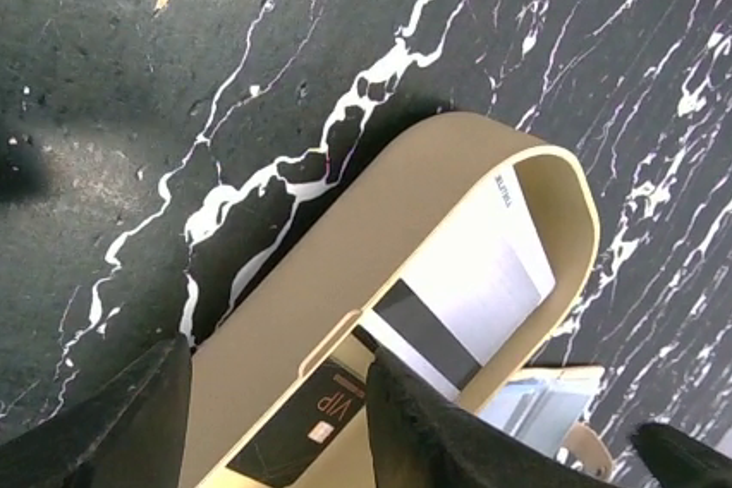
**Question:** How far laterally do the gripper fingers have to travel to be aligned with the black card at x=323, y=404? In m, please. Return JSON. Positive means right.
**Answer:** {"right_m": 0.017}

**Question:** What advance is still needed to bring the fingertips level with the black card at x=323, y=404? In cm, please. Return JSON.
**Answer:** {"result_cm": 4.5}

